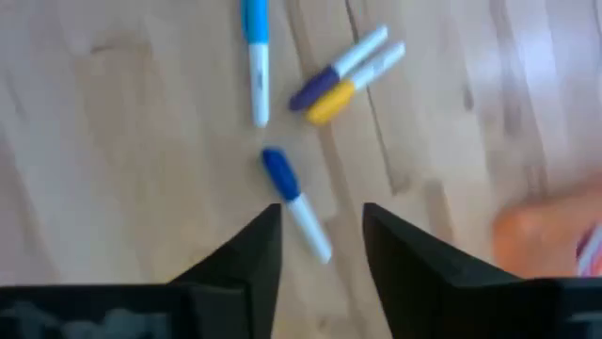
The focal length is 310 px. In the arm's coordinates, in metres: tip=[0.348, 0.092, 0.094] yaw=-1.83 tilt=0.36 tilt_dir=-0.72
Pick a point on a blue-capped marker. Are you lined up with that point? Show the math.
Blue-capped marker: at (277, 165)
Going straight down, the gripper lands at: (289, 191)
Error right in the image ~ -0.009 m
Error up in the image ~ 0.017 m
Image right, in the arm's axes = (cos(yaw), sin(yaw)) = (cos(-1.83), sin(-1.83)) = (-0.256, -0.967)
Image up, in the arm's axes = (-sin(yaw), cos(yaw)) = (0.967, -0.256)
Move = error right * image right + error up * image up = -0.009 * (-0.256, -0.967) + 0.017 * (0.967, -0.256) = (0.019, 0.004) m
Target = tip + move = (0.348, 0.092) + (0.019, 0.004) = (0.367, 0.096) m
Length of the move = sqrt(0.019**2 + 0.004**2) = 0.019 m
Lined up (within 0.02 m)? 0.019 < 0.02, so yes
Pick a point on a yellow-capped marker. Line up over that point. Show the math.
Yellow-capped marker: at (329, 104)
Going straight down, the gripper lands at: (289, 191)
Error right in the image ~ 0.025 m
Error up in the image ~ 0.057 m
Image right, in the arm's axes = (cos(yaw), sin(yaw)) = (cos(-1.83), sin(-1.83)) = (-0.256, -0.967)
Image up, in the arm's axes = (-sin(yaw), cos(yaw)) = (0.967, -0.256)
Move = error right * image right + error up * image up = 0.025 * (-0.256, -0.967) + 0.057 * (0.967, -0.256) = (0.049, -0.039) m
Target = tip + move = (0.348, 0.092) + (0.049, -0.039) = (0.397, 0.053) m
Length of the move = sqrt(0.049**2 + (-0.039)**2) = 0.063 m
Lined up before moving (within 0.02 m)? 0.063 >= 0.02, so no
